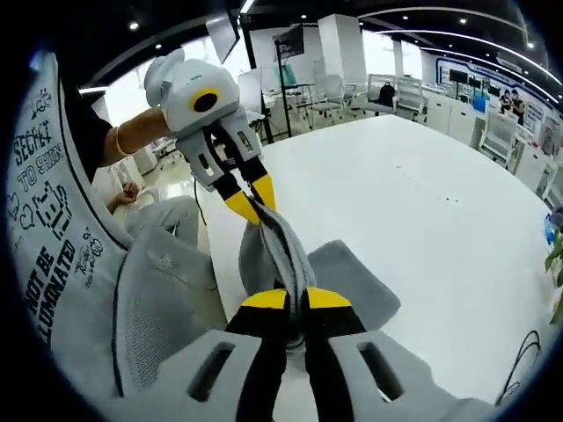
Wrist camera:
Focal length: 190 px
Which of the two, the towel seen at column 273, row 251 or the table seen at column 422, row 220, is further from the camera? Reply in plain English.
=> When the towel seen at column 273, row 251 and the table seen at column 422, row 220 are compared by camera distance, the farther is the table.
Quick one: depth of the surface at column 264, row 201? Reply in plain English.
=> Seen from the camera, the surface at column 264, row 201 lies at a depth of 19.5 cm.
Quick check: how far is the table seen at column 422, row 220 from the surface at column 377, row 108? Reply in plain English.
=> The Euclidean distance from the table seen at column 422, row 220 to the surface at column 377, row 108 measures 250.1 cm.
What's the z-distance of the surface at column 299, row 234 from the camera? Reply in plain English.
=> Looking through the camera, the surface at column 299, row 234 is about 39.7 cm away.
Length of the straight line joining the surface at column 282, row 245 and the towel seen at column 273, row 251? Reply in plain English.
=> The real-world distance between the surface at column 282, row 245 and the towel seen at column 273, row 251 is approximately 0.9 cm.
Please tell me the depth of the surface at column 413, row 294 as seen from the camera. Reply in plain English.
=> The surface at column 413, row 294 has a depth from the camera of 24.1 cm.
